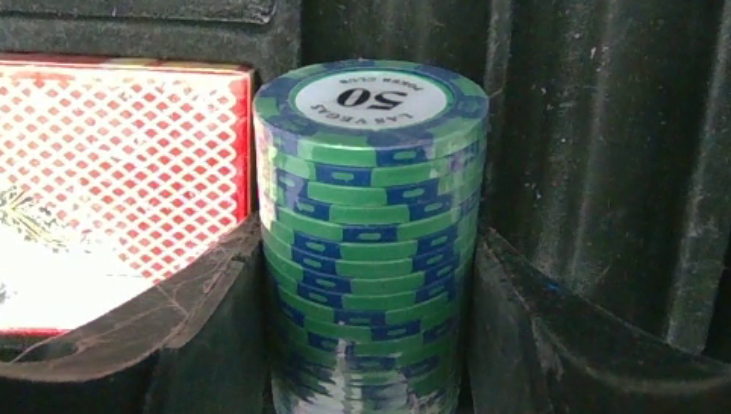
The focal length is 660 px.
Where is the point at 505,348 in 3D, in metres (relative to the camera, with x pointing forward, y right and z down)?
(0.096, 0.020, 0.020)

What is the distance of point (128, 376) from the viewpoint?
0.205 ft

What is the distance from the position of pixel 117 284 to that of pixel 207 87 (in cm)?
5.1

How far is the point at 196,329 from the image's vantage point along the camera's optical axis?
0.282 ft

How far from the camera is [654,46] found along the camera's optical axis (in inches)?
5.74

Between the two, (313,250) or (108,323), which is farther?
(313,250)

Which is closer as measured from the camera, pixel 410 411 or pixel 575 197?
pixel 410 411

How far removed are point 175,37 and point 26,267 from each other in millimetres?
63

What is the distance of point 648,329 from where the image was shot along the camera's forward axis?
0.520 feet

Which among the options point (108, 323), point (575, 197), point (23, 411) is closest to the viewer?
point (23, 411)

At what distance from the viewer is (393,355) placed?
0.12 metres

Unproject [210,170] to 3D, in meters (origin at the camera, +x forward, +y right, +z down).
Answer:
(0.146, -0.034, -0.008)

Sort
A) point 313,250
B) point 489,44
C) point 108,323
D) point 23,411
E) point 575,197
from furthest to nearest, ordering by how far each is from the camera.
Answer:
point 575,197 > point 489,44 > point 313,250 > point 108,323 > point 23,411

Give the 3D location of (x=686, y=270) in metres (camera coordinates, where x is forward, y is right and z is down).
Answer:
(0.146, 0.071, 0.014)

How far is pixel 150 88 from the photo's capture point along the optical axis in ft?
0.46

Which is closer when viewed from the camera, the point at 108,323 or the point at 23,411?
the point at 23,411

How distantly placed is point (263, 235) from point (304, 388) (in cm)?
3.0

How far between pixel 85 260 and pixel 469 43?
100 mm

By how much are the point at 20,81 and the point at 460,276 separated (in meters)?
0.10

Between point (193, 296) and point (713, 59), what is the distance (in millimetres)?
112

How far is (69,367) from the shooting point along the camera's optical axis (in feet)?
0.21

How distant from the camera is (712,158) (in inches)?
5.37

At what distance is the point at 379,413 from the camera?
0.404ft
